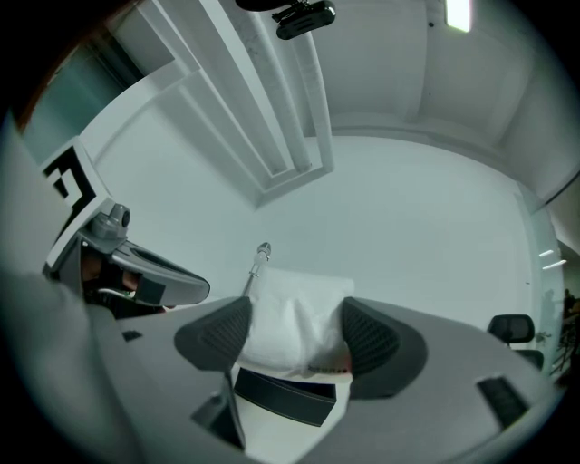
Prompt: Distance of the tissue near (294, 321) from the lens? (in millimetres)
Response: 86

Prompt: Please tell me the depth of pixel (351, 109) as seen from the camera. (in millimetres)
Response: 1444

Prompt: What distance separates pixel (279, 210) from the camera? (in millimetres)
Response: 977

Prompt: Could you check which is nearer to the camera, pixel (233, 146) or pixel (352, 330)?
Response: pixel (352, 330)

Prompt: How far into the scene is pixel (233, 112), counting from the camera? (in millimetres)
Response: 685

